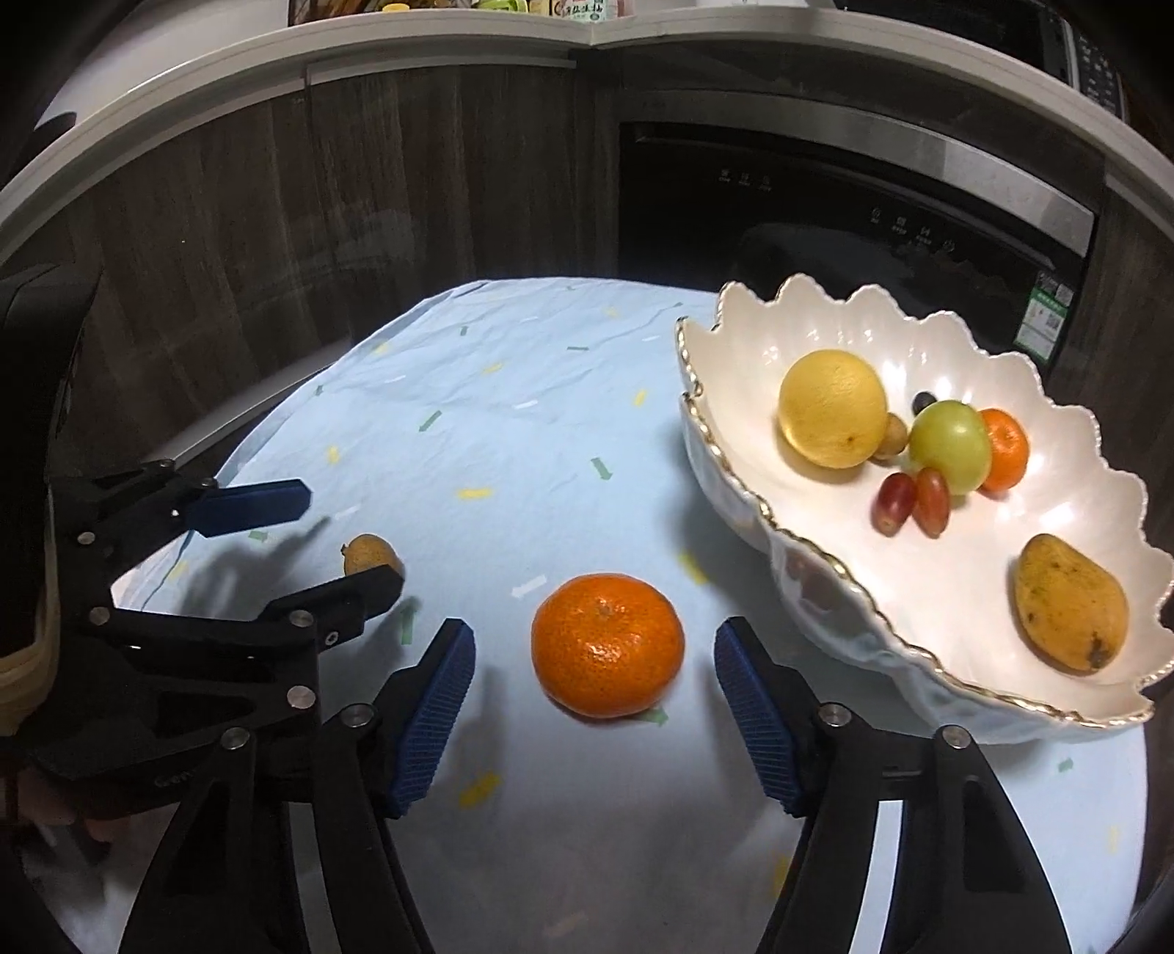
### Does a 3 inches opening suffice to grasp the orange mandarin across its width? Return a boolean.
true

### Which is more close to camera, the green fruit or the orange mandarin?
orange mandarin

### What's the distance from my viewpoint to the yellow citrus? Use inches.
6.8

